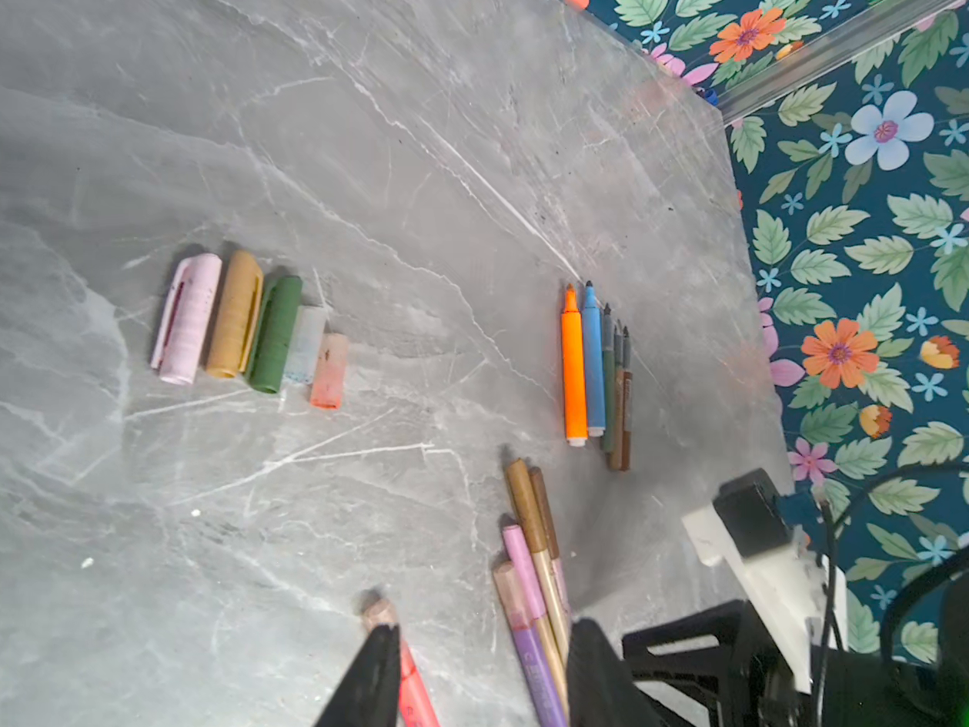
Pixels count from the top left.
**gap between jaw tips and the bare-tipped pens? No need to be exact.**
338 mm in a straight line.

